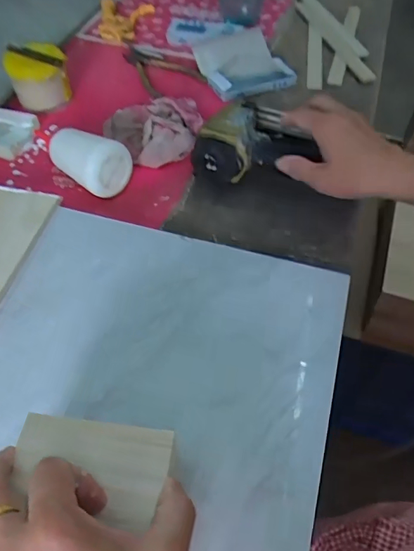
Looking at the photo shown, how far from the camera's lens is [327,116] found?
43.1 cm

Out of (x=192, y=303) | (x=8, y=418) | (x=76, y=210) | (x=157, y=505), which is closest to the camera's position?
(x=157, y=505)

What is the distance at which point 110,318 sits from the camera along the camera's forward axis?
410 millimetres

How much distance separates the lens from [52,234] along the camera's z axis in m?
0.48

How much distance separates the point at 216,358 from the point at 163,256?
4.99 inches

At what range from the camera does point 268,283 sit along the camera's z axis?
17.55 inches

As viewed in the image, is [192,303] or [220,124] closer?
[192,303]

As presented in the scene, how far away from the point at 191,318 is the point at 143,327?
4.6 centimetres

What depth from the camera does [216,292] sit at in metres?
0.44

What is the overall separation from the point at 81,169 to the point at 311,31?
0.56 meters

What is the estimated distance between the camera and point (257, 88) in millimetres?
678

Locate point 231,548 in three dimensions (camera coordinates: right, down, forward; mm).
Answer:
(17, 191, 303)

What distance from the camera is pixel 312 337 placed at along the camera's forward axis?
407 millimetres

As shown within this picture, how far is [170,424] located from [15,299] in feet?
0.64

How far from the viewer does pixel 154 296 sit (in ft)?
1.41

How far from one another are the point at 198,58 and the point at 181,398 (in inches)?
22.09

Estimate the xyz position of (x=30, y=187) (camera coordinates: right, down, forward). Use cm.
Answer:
(-22.0, -11.0, 56.1)

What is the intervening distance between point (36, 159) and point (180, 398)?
397 mm

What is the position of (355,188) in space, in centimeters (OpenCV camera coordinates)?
(13.7, -8.1, 41.0)

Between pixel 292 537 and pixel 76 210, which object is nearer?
pixel 292 537

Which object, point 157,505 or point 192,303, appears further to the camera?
point 192,303

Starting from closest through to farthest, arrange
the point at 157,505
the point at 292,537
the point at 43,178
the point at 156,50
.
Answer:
the point at 157,505
the point at 292,537
the point at 43,178
the point at 156,50

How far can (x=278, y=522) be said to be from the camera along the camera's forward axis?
31.4 centimetres
